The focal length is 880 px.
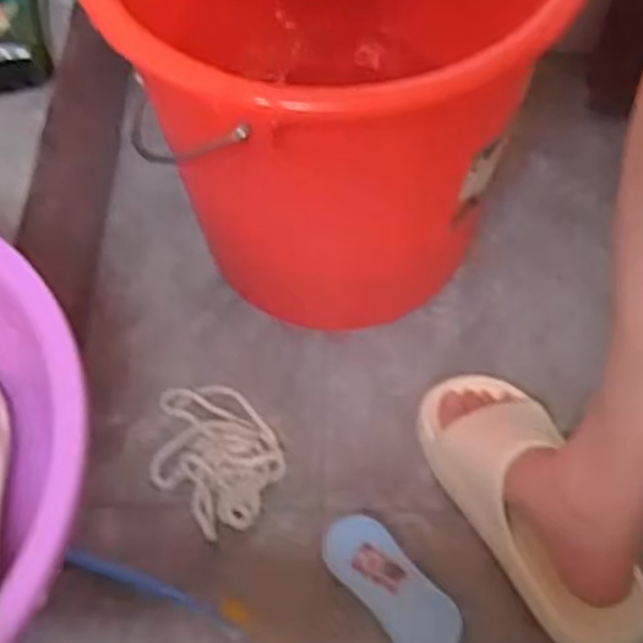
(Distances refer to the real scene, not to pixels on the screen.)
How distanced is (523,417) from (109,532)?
359 mm

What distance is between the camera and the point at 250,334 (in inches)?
32.81

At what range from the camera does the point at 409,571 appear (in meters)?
0.688

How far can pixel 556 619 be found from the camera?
660mm

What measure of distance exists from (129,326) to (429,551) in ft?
1.144

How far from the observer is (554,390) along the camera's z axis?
31.47 inches

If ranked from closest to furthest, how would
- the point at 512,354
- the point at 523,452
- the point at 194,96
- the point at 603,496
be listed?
1. the point at 194,96
2. the point at 603,496
3. the point at 523,452
4. the point at 512,354

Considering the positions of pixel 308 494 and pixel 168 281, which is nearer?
pixel 308 494

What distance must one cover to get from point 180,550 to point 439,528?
0.715 ft

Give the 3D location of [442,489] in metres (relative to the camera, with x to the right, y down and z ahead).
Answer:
(0.105, 0.145, 0.750)

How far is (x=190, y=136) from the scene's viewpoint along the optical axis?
22.03 inches

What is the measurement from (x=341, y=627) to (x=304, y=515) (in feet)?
0.316

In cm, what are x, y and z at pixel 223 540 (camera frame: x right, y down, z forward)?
(-8.2, 18.5, 73.9)

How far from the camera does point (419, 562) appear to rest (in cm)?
71.2

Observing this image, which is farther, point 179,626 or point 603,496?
point 179,626

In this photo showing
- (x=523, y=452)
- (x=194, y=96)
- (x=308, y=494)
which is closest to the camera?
(x=194, y=96)

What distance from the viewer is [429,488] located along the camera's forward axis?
752mm

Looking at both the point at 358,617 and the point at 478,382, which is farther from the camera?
the point at 478,382

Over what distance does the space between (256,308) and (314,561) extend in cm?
24.2

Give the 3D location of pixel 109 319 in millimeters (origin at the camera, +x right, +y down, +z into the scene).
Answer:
(-201, -2, 840)

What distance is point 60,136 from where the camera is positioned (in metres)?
0.779

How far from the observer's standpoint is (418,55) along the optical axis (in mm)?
859

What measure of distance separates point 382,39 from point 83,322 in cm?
39.0
